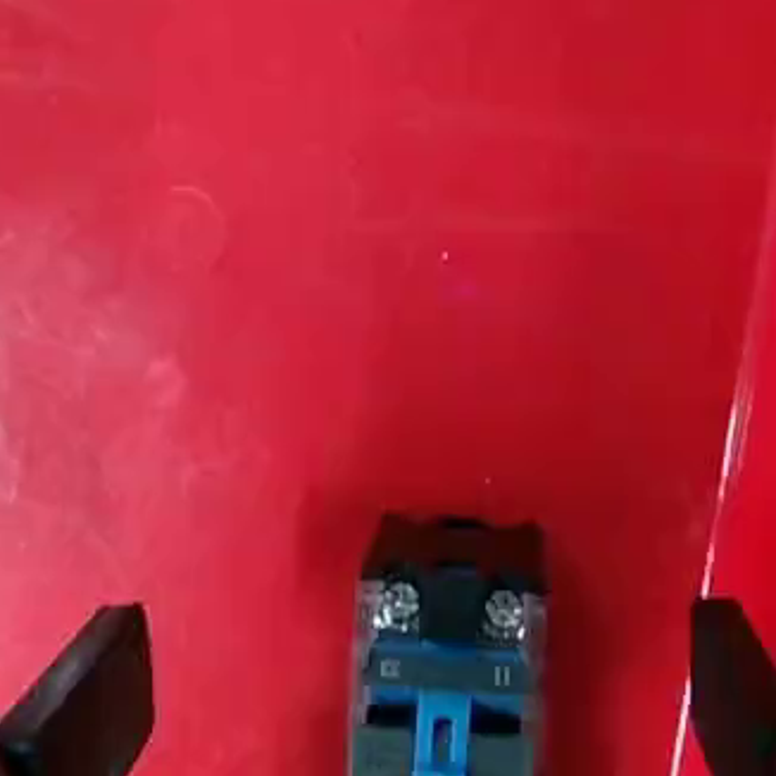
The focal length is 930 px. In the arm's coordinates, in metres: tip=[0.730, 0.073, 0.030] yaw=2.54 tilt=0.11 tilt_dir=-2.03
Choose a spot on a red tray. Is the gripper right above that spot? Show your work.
Red tray: pixel (272, 129)
Spot straight below the gripper: (428, 612)
Offset right in the image ≈ -0.030 m
Offset up in the image ≈ 0.085 m
Image right, in the arm's axes = (cos(yaw), sin(yaw)) = (cos(2.54), sin(2.54)) = (-0.824, 0.566)
Image up, in the arm's axes = (-sin(yaw), cos(yaw)) = (-0.566, -0.824)
Move = offset right * image right + offset up * image up = -0.030 * (-0.824, 0.566) + 0.085 * (-0.566, -0.824) = (-0.023, -0.087) m
Target = tip + move = (0.730, 0.073) + (-0.023, -0.087) = (0.707, -0.014) m
Length of the move = sqrt((-0.023)^2 + (-0.087)^2) = 0.090 m
Lined up (within 0.02 m)? 0.090 >= 0.02, so no
